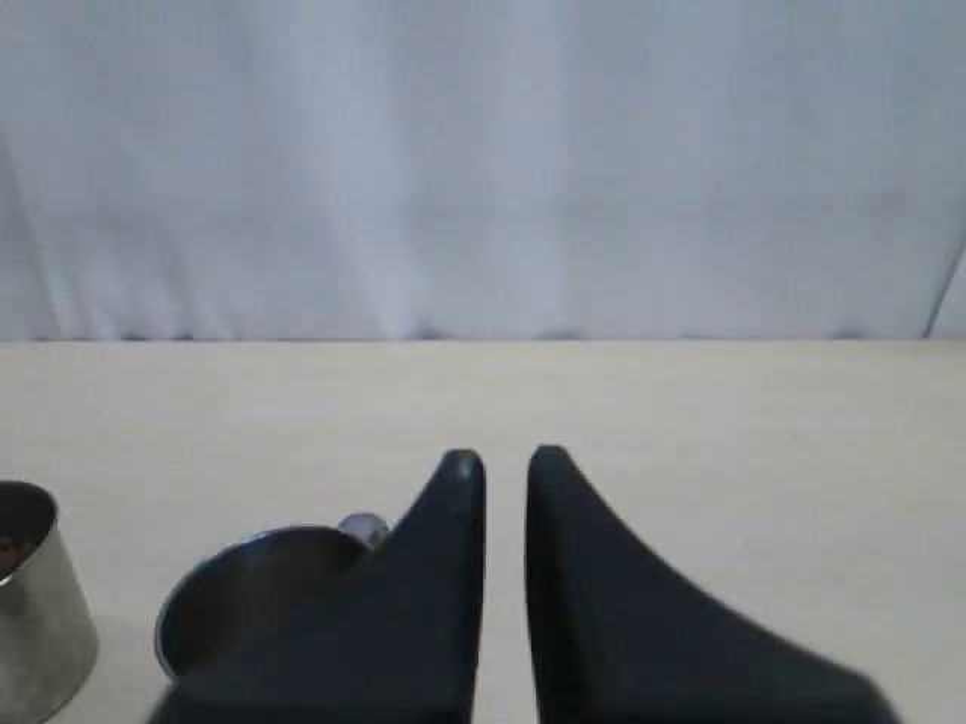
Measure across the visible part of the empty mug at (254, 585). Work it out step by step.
True span ≈ 10.8 cm
Edge pixels: (156, 642), (376, 516)
Span in the image = sqrt((376 - 156)^2 + (642 - 516)^2) = 254 px
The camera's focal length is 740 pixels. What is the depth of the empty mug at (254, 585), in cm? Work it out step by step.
Distance = focal length * true span / span in the image = 740 * 10.8 / 254 = 31.5 cm
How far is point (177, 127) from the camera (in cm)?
56.6
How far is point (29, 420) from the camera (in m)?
0.565
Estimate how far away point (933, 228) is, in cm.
58.7
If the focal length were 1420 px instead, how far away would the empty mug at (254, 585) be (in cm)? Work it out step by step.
Distance = focal length * true span / span in the image = 1420 * 10.8 / 254 = 60.4 cm
